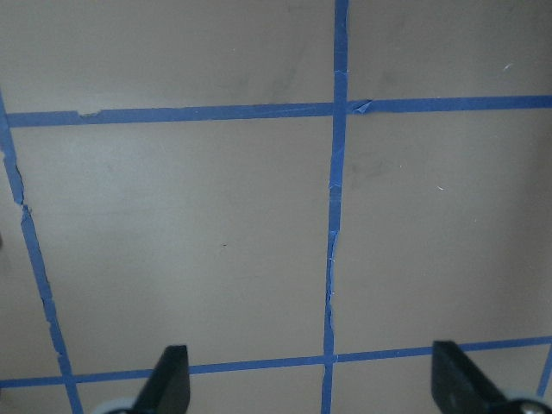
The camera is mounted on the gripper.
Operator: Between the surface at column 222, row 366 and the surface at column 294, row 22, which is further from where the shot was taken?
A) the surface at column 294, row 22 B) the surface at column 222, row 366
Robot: B)
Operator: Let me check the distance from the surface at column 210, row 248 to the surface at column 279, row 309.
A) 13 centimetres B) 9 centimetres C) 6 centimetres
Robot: B)
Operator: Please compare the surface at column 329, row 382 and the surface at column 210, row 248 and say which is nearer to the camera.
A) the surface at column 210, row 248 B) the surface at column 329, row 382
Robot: A)
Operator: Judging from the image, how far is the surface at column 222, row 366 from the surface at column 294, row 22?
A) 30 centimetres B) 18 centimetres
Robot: A)
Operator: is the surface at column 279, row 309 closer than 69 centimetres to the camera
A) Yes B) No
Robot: A)
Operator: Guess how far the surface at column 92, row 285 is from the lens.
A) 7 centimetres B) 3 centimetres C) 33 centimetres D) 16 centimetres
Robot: C)
